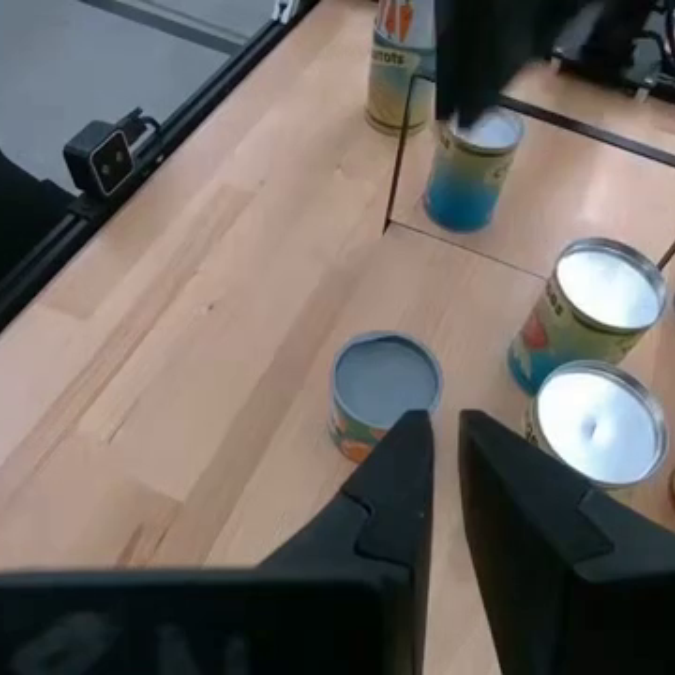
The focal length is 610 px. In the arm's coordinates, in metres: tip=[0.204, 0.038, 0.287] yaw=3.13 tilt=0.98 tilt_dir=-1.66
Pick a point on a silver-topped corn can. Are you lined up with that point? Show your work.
Silver-topped corn can: pixel (600, 306)
Going straight down, the gripper lands at: (344, 665)
Error right in the picture: about 0.129 m
Error up in the picture: about 0.167 m
Picture right, in the arm's axes = (cos(yaw), sin(yaw)) = (cos(3.13), sin(3.13)) = (-1.000, 0.012)
Picture up, in the arm's axes = (-sin(yaw), cos(yaw)) = (-0.012, -1.000)
Move = error right * picture right + error up * picture up = 0.129 * (-1.000, 0.012) + 0.167 * (-0.012, -1.000) = (-0.131, -0.165) m
Target = tip + move = (0.204, 0.038) + (-0.131, -0.165) = (0.073, -0.127) m
Distance to move = sqrt((-0.131)^2 + (-0.165)^2) = 0.211 m
Lined up (within 0.02 m)? 0.211 >= 0.02, so no
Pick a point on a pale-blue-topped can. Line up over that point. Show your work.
Pale-blue-topped can: pixel (475, 150)
Going straight down, the gripper lands at: (344, 665)
Error right in the picture: about 0.081 m
Error up in the picture: about 0.347 m
Picture right, in the arm's axes = (cos(yaw), sin(yaw)) = (cos(3.13), sin(3.13)) = (-1.000, 0.012)
Picture up, in the arm's axes = (-sin(yaw), cos(yaw)) = (-0.012, -1.000)
Move = error right * picture right + error up * picture up = 0.081 * (-1.000, 0.012) + 0.347 * (-0.012, -1.000) = (-0.085, -0.346) m
Target = tip + move = (0.204, 0.038) + (-0.085, -0.346) = (0.119, -0.308) m
Distance to move = sqrt((-0.085)^2 + (-0.346)^2) = 0.356 m
Already lined up (within 0.02 m)? 0.356 >= 0.02, so no
